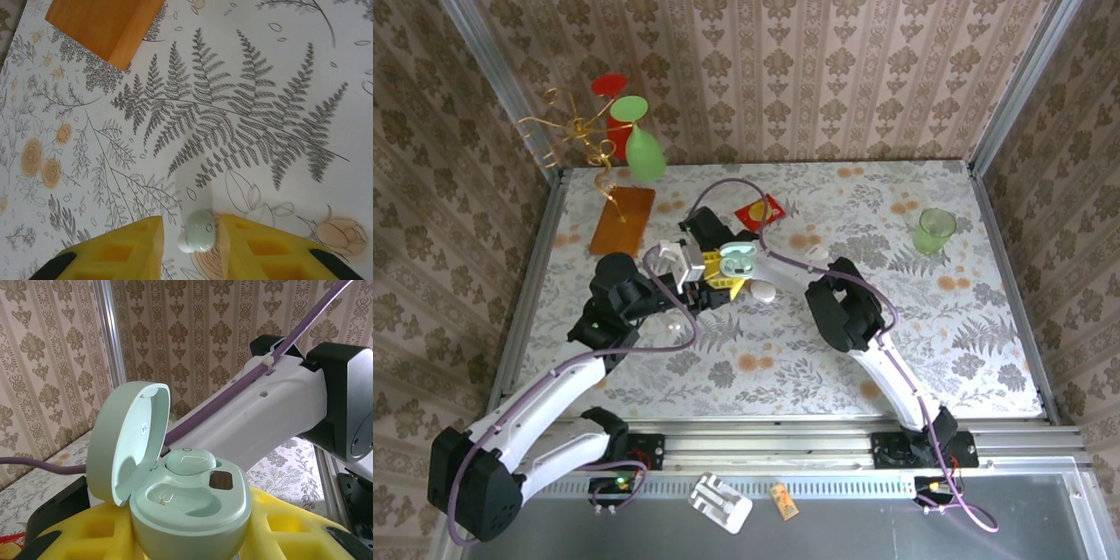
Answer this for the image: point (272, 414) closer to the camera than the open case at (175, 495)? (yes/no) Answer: No
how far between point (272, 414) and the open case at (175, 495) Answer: 0.105 metres
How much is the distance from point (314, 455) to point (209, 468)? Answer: 0.617 metres
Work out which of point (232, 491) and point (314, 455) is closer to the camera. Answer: Point (232, 491)
